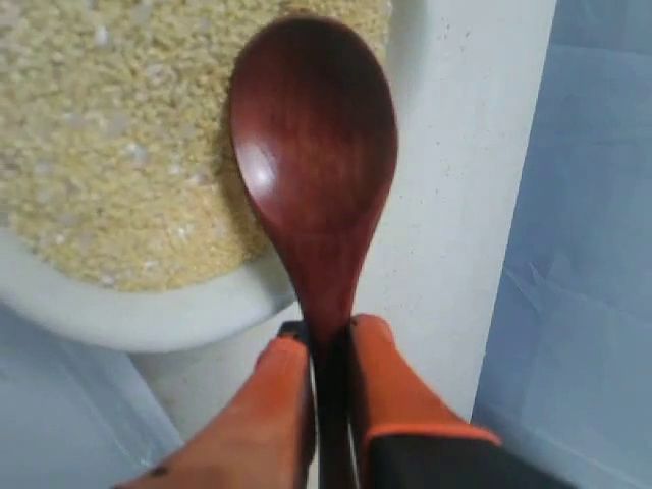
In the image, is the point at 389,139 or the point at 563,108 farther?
the point at 563,108

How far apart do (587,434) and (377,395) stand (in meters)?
0.63

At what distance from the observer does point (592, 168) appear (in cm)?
47.8

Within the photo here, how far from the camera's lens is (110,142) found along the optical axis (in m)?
0.09

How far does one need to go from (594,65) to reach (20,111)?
1.570ft

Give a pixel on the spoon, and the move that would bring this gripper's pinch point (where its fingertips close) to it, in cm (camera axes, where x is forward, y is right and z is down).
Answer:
(311, 153), offset (-1.1, -0.2, -4.7)

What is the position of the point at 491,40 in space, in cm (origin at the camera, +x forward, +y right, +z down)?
(28.3, 9.3, -10.3)

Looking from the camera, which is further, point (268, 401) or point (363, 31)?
point (363, 31)

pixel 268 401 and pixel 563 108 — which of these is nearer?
pixel 268 401

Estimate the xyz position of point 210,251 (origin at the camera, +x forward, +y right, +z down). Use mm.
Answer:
(124, -28, 7)

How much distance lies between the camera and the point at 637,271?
48.7 cm

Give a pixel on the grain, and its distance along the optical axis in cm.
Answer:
(103, 153), 9.1 cm

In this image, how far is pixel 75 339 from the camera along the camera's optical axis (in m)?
0.09

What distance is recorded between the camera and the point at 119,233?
0.10 m

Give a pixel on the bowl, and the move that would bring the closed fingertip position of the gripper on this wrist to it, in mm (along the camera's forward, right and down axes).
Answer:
(133,317), offset (-15, -39, -13)

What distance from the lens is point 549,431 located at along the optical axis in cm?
63.1

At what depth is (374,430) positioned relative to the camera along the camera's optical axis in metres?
0.08

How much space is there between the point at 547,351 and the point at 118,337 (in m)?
0.59

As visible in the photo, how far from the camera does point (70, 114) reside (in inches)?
3.30

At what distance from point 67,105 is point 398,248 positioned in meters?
0.23
